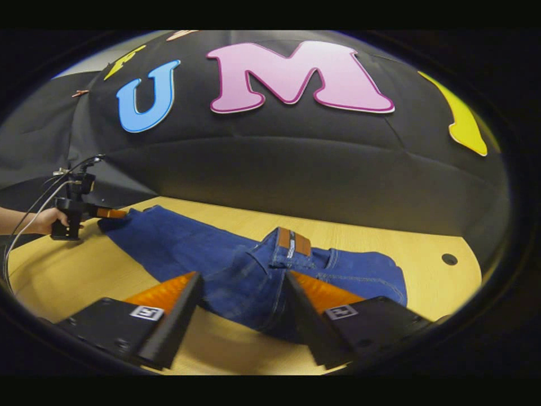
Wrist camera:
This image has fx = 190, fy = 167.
Given 600 mm, is the surface at (331,212) nearer the camera than that?

Yep

Order the surface at (363,203) and the surface at (235,188) by distance to the camera: which is closest?

The surface at (363,203)

How far off is the surface at (239,129) from whoever took this picture, in millimeters?

364 mm

What's the camera's distance to the surface at (327,178), in millimeters?

370 mm

Camera distance of the surface at (286,166), in millimeters?

385 mm

How far off is the surface at (375,175) from whoever took this picture, in millimeters?

326 mm

